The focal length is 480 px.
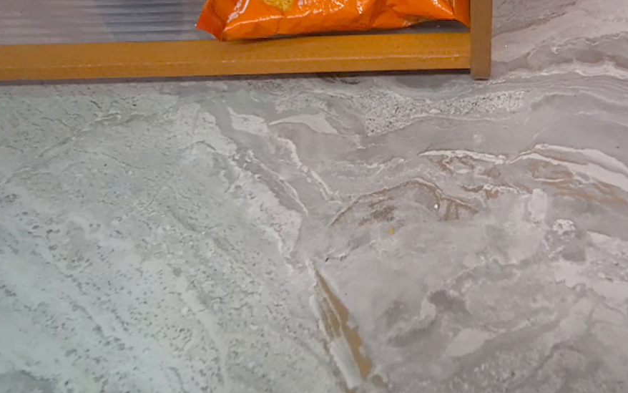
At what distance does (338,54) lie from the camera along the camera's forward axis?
26.0 centimetres

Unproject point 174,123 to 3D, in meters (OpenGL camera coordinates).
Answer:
(-0.071, 0.038, -0.293)

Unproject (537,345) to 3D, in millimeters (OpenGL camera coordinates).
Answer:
(83, -52, -168)

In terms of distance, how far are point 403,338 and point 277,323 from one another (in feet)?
0.165

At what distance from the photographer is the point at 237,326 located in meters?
0.209

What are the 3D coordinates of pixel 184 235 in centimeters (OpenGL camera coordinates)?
(-5.4, -1.5, -24.4)

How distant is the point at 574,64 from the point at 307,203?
0.546ft

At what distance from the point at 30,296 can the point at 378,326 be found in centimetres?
14.7

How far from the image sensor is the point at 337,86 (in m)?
0.281

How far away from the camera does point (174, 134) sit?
0.287 meters

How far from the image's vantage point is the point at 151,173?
0.273 metres

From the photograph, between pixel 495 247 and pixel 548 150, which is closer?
pixel 495 247

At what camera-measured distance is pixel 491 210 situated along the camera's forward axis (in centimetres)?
20.7

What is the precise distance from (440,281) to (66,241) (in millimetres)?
170

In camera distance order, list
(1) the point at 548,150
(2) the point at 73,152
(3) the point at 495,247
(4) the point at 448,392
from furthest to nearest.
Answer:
(2) the point at 73,152, (1) the point at 548,150, (3) the point at 495,247, (4) the point at 448,392

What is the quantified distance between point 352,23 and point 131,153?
0.131m

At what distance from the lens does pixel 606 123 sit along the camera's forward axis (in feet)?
0.711

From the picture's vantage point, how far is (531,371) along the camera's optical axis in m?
0.164

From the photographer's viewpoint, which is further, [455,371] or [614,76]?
[614,76]

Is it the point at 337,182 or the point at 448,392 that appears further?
the point at 337,182

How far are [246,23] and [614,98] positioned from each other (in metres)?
0.199

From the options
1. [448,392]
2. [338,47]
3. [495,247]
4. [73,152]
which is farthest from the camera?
[73,152]

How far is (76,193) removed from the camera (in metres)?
0.277
